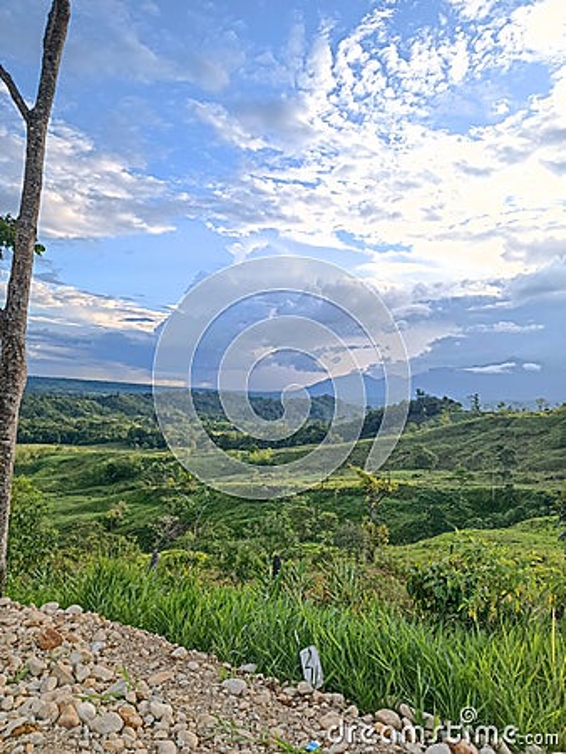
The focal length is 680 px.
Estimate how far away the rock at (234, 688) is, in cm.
217.4
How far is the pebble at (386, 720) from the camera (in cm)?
197.1
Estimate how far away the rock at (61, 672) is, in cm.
219.1
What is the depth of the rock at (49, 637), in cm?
243.8
